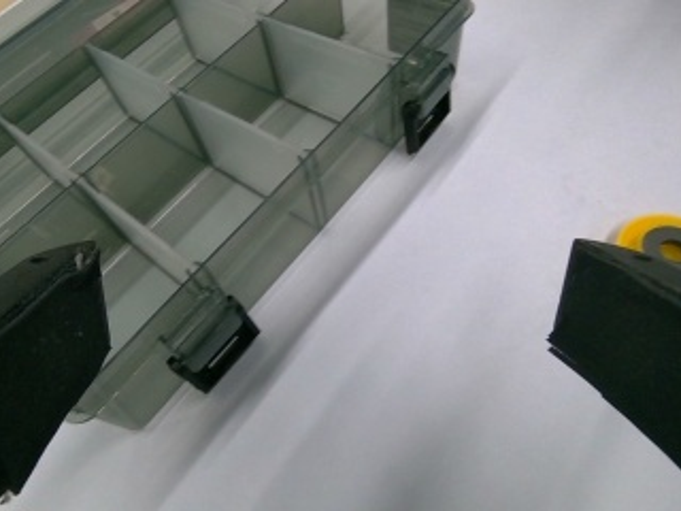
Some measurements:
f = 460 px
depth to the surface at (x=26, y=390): 6.2 centimeters
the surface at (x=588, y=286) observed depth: 8.2 centimeters
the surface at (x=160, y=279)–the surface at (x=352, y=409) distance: 8.7 centimeters
